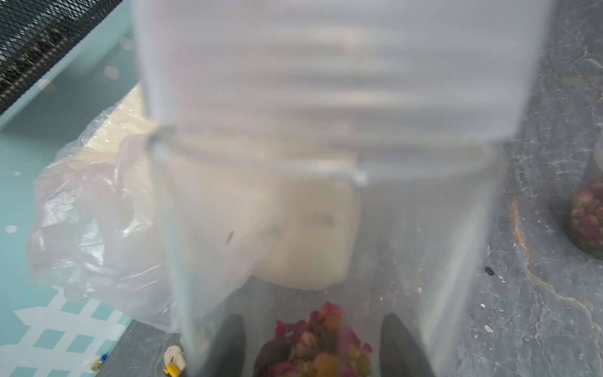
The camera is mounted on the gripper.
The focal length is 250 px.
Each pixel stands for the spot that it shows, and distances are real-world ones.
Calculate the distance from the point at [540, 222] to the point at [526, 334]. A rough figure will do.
I get 11 centimetres.
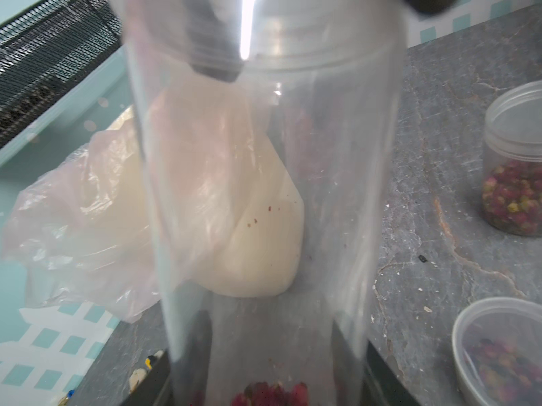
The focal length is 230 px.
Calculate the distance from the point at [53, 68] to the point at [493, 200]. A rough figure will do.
I get 70 centimetres.
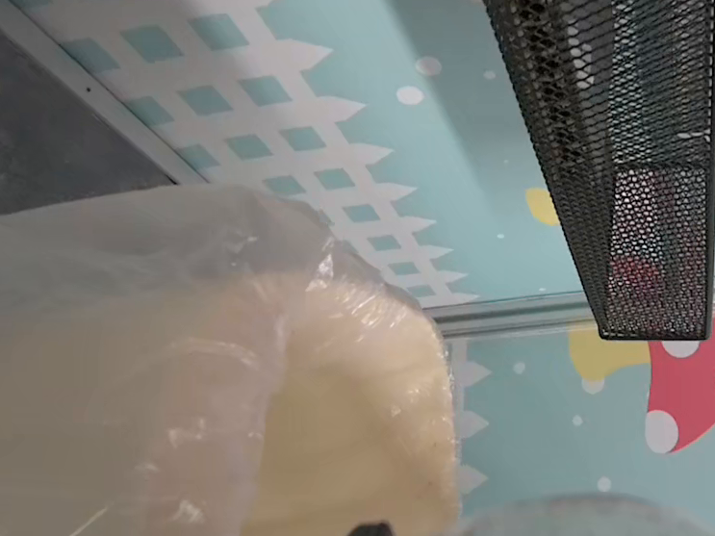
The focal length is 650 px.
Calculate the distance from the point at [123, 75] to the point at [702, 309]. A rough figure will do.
I get 47 centimetres.
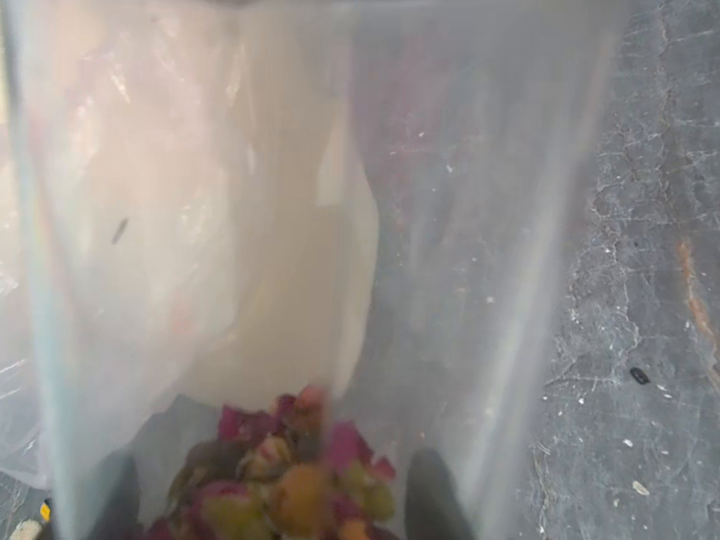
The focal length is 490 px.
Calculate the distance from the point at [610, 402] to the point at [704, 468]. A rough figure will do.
I get 4 centimetres.
